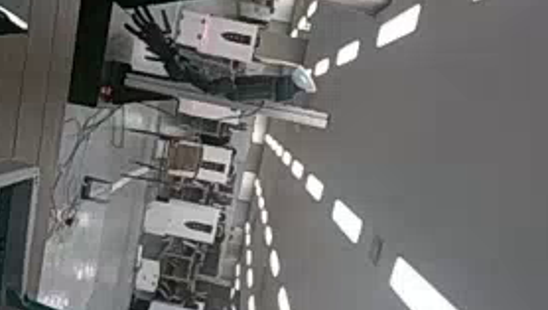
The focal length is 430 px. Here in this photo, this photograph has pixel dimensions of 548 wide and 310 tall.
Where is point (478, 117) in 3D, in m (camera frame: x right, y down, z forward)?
(1.313, -0.238, 2.957)

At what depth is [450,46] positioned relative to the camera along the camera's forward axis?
3.503m

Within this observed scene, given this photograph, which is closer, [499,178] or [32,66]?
[32,66]

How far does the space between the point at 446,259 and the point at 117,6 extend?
253.8cm

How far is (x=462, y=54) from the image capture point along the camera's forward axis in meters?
3.321

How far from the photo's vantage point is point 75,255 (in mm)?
3189

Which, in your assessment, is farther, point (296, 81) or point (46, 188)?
point (296, 81)

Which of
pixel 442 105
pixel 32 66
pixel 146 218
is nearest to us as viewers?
pixel 32 66

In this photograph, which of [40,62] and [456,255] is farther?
[456,255]

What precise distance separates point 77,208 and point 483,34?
10.210 ft

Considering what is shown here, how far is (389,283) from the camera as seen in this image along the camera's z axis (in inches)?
137.94

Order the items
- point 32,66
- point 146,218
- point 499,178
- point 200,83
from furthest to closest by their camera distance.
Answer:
point 146,218 > point 499,178 > point 200,83 > point 32,66

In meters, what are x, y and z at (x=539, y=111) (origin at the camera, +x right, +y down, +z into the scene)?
(1.408, -0.227, 2.468)

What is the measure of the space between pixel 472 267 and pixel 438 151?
3.157ft

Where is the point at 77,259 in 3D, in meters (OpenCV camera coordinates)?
(-1.576, 0.839, 3.239)

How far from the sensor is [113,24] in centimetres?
221.8

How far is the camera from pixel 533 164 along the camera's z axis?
2410 millimetres

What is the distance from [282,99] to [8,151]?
5.872 ft

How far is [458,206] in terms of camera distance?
2.931 m

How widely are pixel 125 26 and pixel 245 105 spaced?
727mm

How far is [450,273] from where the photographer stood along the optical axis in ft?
9.287

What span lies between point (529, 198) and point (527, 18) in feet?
3.623

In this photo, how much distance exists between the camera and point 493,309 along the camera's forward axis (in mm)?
2402
